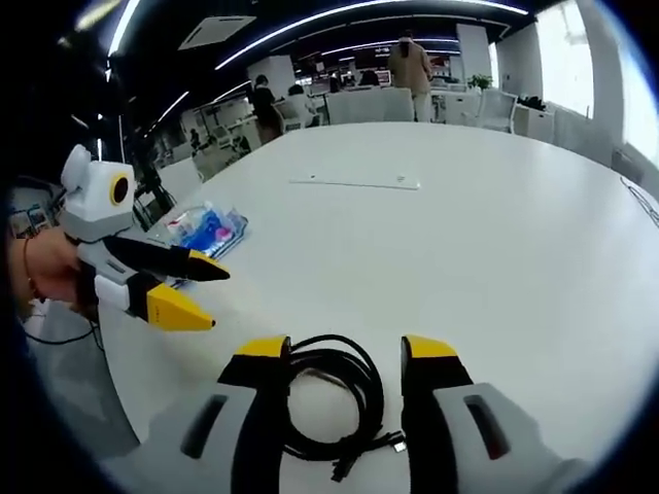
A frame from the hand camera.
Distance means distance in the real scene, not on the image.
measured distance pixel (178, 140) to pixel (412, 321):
5955 millimeters
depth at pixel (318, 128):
980 millimeters
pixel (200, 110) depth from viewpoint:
3909 millimeters
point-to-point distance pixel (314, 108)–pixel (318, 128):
2459 millimeters
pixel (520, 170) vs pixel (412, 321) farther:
pixel (520, 170)
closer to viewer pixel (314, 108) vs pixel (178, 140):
pixel (314, 108)
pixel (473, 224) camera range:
269 millimeters
